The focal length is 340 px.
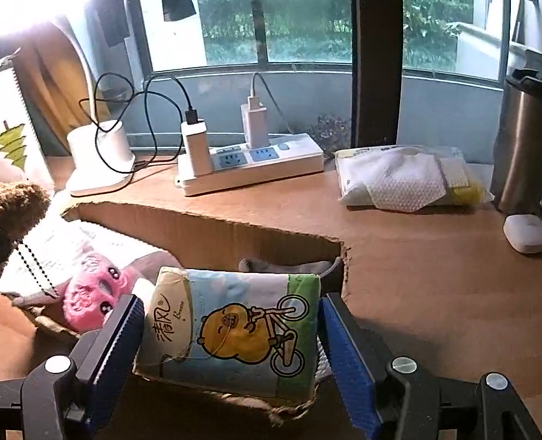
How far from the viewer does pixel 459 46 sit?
1.908ft

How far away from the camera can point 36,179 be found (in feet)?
1.245

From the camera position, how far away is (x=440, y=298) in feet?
0.873

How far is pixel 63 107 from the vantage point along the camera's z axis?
453 millimetres

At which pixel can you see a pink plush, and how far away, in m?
[90, 295], 0.230 m

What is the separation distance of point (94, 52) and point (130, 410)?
482mm

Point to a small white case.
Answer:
(528, 232)

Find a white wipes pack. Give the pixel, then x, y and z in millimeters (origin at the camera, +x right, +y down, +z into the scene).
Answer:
(405, 178), at (153, -46, 358)

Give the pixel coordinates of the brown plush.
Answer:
(3, 213)

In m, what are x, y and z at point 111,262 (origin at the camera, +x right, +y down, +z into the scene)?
(-0.139, 0.038, 0.270)

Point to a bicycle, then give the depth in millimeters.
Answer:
(230, 333), 109 millimeters

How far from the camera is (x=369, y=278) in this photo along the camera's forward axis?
0.294 meters

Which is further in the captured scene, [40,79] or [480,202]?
[40,79]

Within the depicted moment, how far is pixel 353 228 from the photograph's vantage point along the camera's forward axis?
35.0cm

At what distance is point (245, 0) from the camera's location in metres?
0.458

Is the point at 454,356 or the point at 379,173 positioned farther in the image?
the point at 379,173

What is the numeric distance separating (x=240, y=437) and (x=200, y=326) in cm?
13.2

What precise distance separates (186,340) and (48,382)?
0.053 m

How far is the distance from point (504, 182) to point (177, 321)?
39.6 centimetres

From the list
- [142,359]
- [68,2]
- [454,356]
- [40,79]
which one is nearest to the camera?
[142,359]

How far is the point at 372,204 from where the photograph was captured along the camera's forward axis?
0.368 m

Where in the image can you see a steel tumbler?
(530, 142)

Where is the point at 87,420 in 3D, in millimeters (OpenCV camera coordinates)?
(-40, 47, 59)
